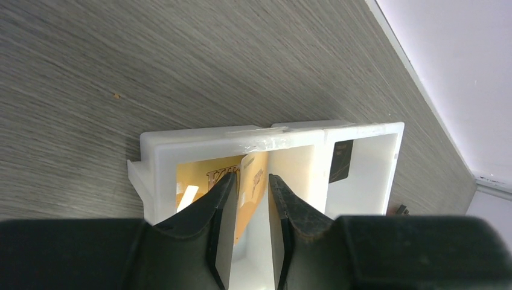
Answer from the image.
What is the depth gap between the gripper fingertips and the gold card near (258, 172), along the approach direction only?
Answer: Approximately 0.038 m
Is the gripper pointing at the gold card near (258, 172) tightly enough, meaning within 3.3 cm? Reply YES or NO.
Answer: NO
